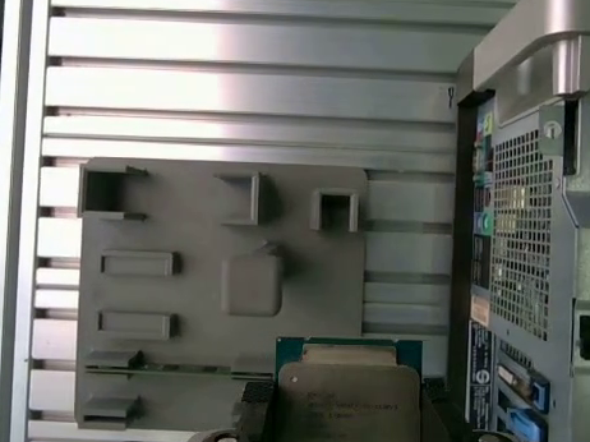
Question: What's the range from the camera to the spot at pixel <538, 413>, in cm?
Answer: The depth is 25.6 centimeters.

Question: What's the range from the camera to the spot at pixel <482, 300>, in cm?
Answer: Roughly 35.0 centimeters from the viewpoint.

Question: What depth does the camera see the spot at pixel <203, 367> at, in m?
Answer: Roughly 0.391 meters from the viewpoint.

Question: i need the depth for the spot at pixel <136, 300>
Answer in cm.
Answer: About 39.5 centimeters.

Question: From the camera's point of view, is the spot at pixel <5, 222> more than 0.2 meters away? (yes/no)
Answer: yes

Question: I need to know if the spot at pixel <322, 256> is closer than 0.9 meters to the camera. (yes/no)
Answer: yes

